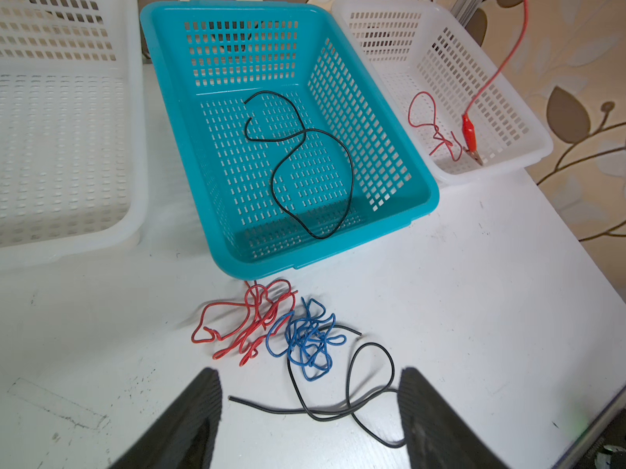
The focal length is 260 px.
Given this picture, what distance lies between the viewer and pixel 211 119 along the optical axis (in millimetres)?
396

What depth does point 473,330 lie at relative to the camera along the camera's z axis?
0.365 meters

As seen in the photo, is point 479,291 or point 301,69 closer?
point 479,291

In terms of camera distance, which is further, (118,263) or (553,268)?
(553,268)

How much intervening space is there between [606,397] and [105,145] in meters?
0.760

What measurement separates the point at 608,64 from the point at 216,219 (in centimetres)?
68.7

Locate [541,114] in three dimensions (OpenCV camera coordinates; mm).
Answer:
(479, -236, 553)

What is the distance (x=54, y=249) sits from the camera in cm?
19.0

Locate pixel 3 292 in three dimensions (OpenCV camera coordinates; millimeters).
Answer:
(-306, 54, 256)

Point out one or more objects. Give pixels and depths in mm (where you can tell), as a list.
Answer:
- teal basket (262, 269): 221 mm
- red clip lead (467, 129): 501 mm
- blue knot (307, 341): 305 mm
- loose red cable (430, 122)
- loose black cable (351, 389)
- red knot (245, 320): 274 mm

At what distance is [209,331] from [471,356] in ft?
1.093

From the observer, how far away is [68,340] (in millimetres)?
254

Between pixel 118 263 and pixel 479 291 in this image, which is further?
pixel 479 291

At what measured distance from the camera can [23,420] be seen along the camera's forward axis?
22.5 cm

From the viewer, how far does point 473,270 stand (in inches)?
15.99

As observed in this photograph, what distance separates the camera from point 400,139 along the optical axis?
0.331m

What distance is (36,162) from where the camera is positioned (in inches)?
12.15

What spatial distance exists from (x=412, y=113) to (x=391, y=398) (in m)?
0.462
